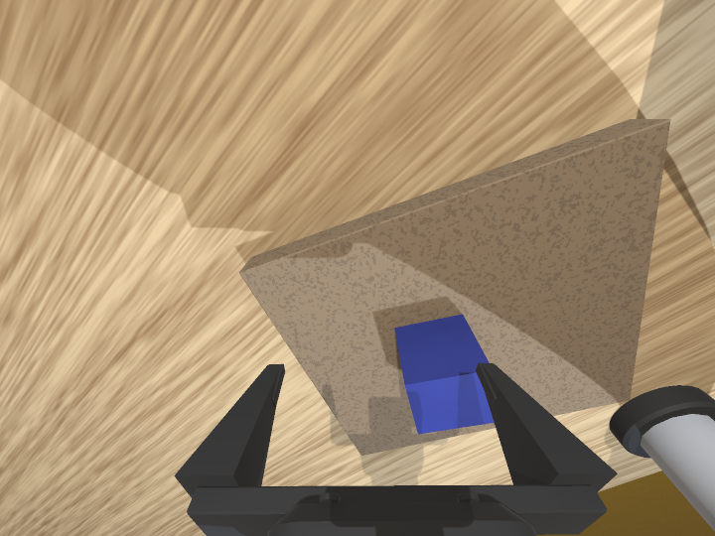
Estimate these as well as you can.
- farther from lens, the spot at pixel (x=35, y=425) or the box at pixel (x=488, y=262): the spot at pixel (x=35, y=425)
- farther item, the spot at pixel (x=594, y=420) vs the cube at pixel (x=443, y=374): the spot at pixel (x=594, y=420)
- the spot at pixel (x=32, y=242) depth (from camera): 19.1 cm
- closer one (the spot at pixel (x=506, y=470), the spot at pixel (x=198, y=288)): the spot at pixel (x=198, y=288)
